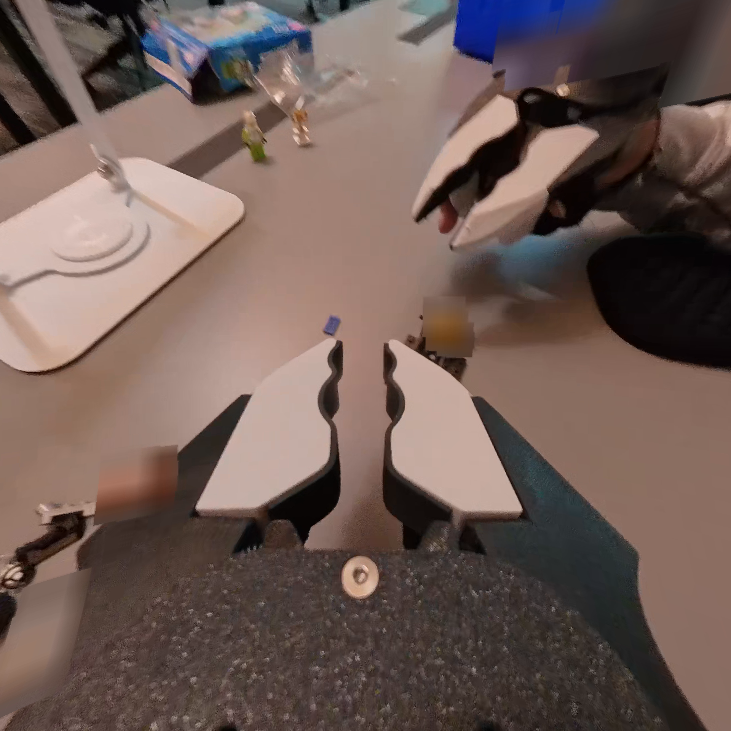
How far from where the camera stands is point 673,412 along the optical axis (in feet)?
0.716

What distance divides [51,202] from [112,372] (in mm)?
209

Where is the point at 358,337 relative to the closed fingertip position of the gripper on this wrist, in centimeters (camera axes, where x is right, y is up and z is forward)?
(-0.4, 1.2, 9.5)

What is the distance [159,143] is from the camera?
355mm

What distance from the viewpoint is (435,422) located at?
85 millimetres

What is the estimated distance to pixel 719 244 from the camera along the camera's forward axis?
27.5 centimetres

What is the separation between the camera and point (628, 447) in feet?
0.674

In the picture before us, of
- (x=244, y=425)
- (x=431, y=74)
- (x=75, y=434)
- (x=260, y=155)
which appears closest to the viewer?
(x=244, y=425)

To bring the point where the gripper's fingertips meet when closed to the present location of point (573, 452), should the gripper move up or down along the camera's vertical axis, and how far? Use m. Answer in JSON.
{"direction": "down", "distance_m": 0.066}

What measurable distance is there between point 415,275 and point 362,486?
18.3cm

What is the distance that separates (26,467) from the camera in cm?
18.3

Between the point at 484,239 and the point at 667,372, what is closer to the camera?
the point at 484,239

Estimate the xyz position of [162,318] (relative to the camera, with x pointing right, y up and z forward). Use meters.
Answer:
(-0.158, 0.037, 0.239)

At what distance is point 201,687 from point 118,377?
234mm

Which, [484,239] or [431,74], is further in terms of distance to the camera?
[431,74]

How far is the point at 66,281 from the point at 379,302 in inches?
9.95

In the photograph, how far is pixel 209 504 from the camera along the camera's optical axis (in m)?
0.063

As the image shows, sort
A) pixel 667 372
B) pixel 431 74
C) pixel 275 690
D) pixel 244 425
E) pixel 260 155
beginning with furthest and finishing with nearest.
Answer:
pixel 431 74, pixel 260 155, pixel 667 372, pixel 244 425, pixel 275 690

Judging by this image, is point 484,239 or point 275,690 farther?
point 484,239

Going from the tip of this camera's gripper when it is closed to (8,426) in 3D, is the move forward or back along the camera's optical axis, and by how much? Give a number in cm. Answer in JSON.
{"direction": "forward", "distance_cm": 5.1}

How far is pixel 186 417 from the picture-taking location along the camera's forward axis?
0.202 m

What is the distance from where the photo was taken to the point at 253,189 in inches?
12.68

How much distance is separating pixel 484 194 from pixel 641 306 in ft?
0.500

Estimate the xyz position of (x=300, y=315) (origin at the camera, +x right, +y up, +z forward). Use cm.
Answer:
(-5.2, 4.0, 24.7)

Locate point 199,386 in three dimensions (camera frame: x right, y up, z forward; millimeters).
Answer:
(-115, -15, 213)

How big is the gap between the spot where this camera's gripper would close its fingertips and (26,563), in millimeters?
207

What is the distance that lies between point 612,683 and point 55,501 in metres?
0.252
